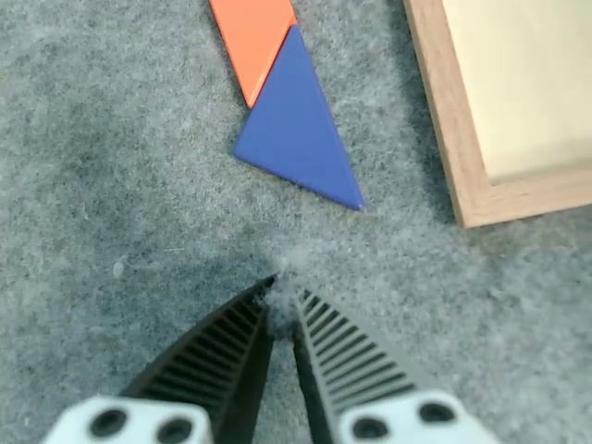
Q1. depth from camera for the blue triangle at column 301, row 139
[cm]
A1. 13.5 cm

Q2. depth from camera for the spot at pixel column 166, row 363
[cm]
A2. 9.0 cm

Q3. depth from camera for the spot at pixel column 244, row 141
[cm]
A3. 14.0 cm

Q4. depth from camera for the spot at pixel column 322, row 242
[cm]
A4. 14.0 cm

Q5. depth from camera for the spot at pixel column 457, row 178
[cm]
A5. 13.0 cm

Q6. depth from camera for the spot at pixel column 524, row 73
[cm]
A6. 13.2 cm

